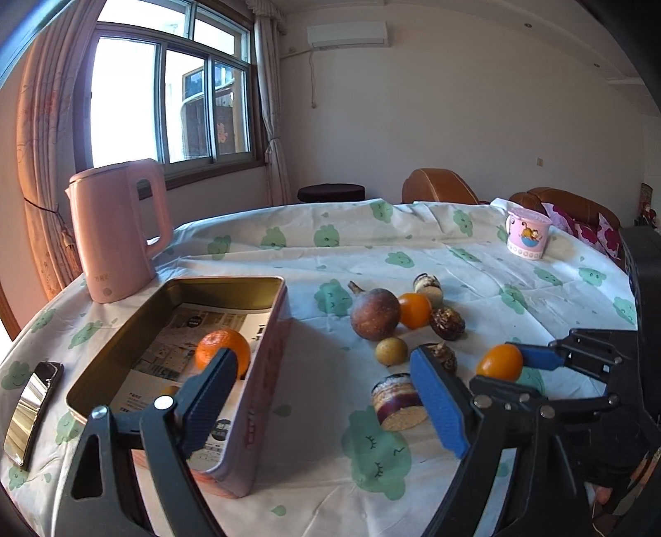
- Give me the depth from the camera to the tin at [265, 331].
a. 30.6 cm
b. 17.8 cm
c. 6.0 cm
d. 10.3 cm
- b
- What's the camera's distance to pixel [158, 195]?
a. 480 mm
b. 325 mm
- b
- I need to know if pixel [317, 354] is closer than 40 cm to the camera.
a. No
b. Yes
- b
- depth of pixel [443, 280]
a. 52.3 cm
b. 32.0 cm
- b
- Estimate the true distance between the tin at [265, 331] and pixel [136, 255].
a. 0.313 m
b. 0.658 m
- a
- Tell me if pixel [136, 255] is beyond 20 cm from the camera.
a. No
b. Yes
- b
